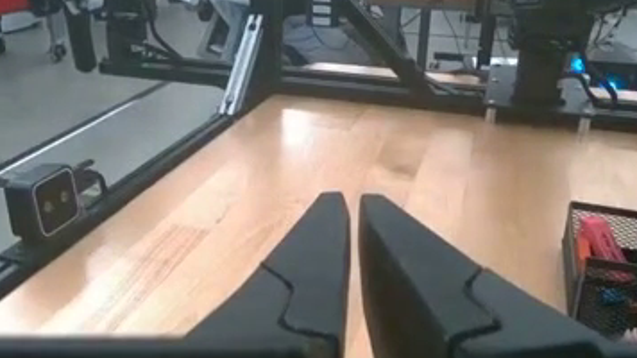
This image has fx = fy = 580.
fingertips to the organizer near (630, 296), forward component along the gripper's pointing direction only, in cm?
approximately 18.7 centimeters
Must the jaws be moved left so they line up with the organizer near (630, 296)?
nope
In the image seen by the wrist camera, must the arm shift upward or downward to aim at the organizer near (630, 296)?
down
